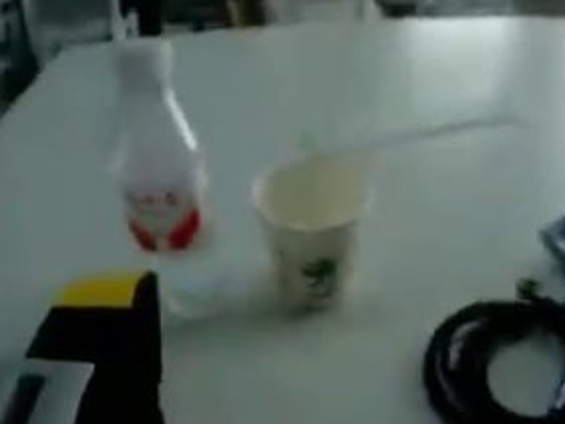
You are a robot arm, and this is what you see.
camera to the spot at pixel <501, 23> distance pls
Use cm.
Around 98.3 centimeters.

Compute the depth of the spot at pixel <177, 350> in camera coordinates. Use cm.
Around 26.0 centimeters.

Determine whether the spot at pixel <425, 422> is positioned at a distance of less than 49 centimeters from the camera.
Yep.

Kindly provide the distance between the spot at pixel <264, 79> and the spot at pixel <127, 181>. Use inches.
Around 18.3 inches.

